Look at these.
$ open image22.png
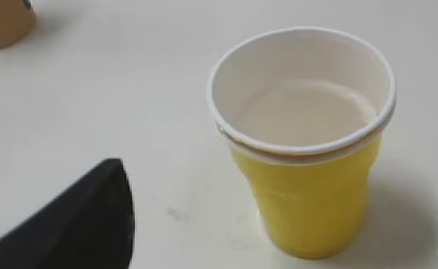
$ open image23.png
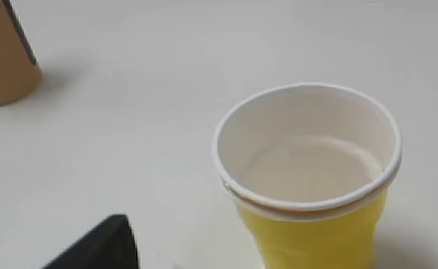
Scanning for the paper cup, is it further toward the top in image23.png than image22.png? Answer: No.
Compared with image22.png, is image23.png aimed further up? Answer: Yes.
